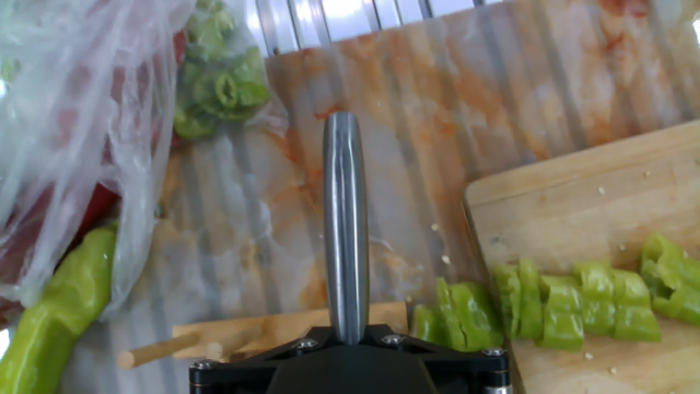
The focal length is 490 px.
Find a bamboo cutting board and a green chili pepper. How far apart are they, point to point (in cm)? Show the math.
Bamboo cutting board: at (570, 209), depth ≈ 33.4 cm
Green chili pepper: at (55, 322), depth ≈ 31.9 cm
Difference in the image plane ≈ 34.6 cm
Depth difference = 33.4 - 31.9 = 1.5 cm
Total distance = sqrt(difference in the image plane^2 + depth difference^2) = sqrt(34.6^2 + 1.5^2) = 34.6 cm
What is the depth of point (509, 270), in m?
0.32
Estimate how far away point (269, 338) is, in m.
0.33
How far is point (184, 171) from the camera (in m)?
0.37
